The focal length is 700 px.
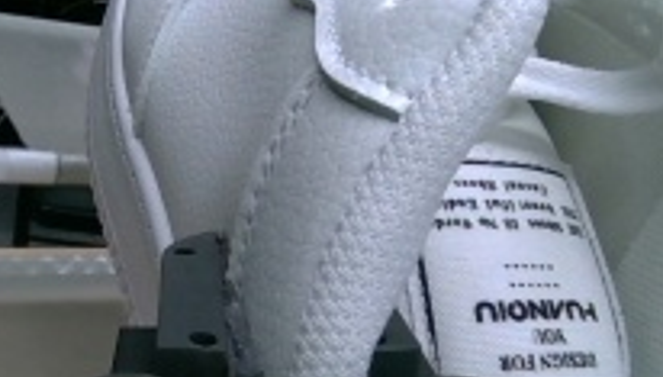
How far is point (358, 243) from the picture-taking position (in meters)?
0.08

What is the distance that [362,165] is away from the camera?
0.271 feet

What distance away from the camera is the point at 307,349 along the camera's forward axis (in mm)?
79

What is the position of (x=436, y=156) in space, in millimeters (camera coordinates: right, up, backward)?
(11, 3, -83)

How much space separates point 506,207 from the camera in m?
0.12

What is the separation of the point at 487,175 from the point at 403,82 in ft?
0.13

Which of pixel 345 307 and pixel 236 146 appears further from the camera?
pixel 236 146

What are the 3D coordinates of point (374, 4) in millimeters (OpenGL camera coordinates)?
(5, 23, -94)

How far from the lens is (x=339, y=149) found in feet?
0.28

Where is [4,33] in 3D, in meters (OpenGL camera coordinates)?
(-0.199, 0.096, -0.409)

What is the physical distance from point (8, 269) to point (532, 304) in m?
0.48

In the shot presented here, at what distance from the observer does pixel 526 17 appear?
0.295 ft

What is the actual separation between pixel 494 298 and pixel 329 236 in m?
0.04

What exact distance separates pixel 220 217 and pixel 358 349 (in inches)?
1.57

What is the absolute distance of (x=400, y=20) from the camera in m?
0.09

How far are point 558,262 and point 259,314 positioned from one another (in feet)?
0.17

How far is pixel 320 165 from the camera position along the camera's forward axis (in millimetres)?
85

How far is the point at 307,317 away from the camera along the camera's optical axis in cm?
8.0
